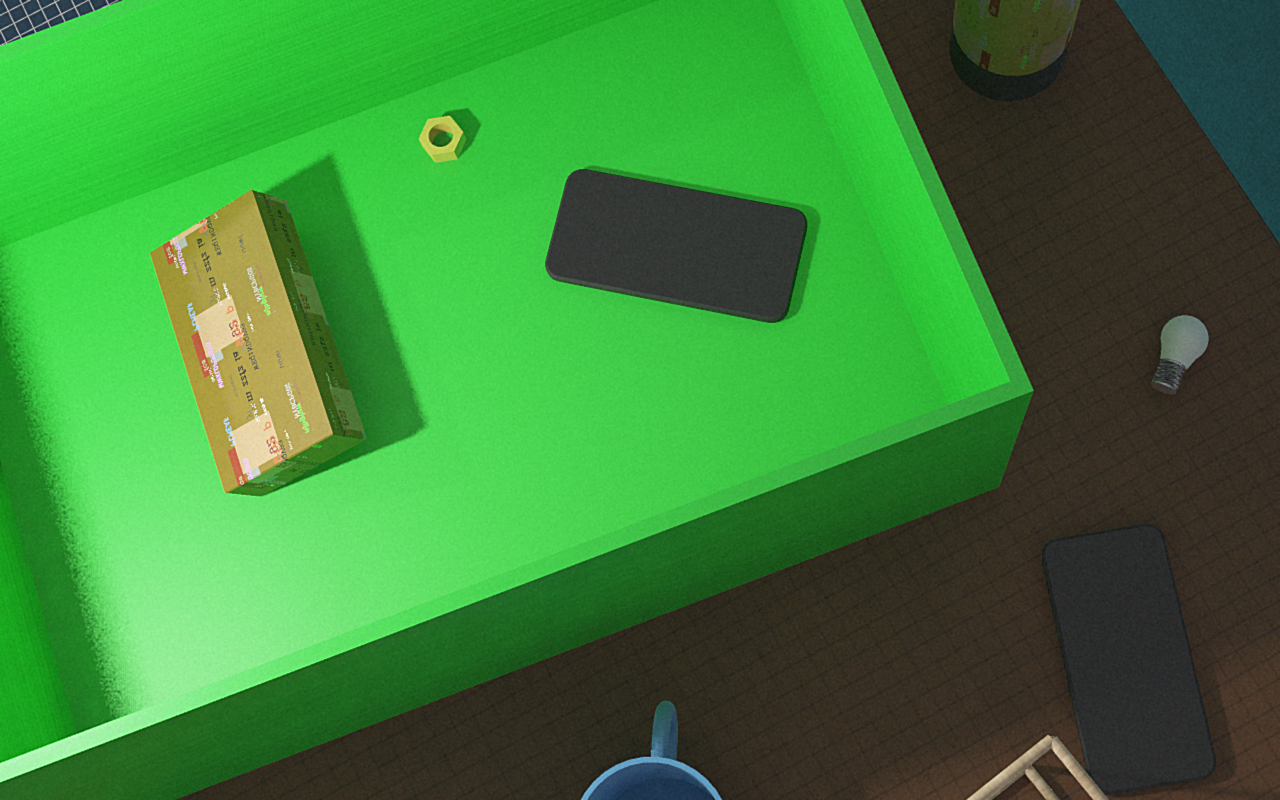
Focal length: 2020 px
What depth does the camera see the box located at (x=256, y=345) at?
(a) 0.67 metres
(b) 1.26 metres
b
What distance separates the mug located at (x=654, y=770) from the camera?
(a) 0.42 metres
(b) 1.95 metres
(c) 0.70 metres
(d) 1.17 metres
d
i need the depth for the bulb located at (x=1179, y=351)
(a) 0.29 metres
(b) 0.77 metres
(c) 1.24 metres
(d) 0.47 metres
c
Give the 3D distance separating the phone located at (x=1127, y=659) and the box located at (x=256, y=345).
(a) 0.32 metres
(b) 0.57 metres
b
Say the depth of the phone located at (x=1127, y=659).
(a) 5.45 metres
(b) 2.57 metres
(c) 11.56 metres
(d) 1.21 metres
d
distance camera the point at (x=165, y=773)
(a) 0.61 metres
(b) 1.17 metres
b
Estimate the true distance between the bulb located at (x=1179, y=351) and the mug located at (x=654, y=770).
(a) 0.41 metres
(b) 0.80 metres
a
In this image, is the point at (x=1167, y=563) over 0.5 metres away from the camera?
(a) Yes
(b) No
a
